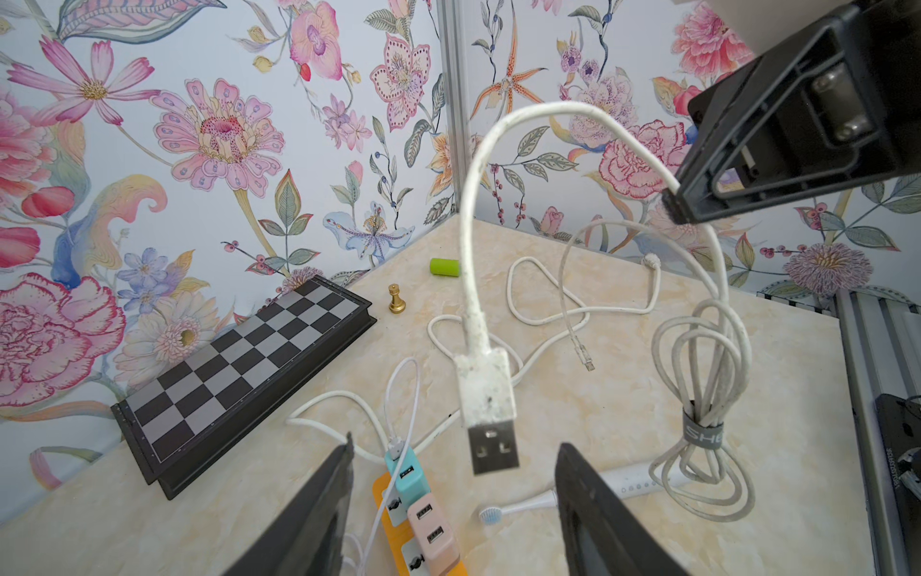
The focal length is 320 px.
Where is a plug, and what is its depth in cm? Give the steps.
Pixel: (430, 524)
Edge pixels: (417, 542), (451, 528)
Apparent size = √((451 - 417)² + (542 - 528)²) = 37 px
Physical size ≈ 2.7 cm
Depth = focal length · physical size / apparent size = 320 · 2.7 / 37 = 23.4 cm
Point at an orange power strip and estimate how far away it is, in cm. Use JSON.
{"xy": [404, 546], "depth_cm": 28.0}
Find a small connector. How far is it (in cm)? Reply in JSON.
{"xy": [494, 447], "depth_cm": 7.3}
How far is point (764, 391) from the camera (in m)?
0.389
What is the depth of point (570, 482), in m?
0.085
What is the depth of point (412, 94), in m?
0.678
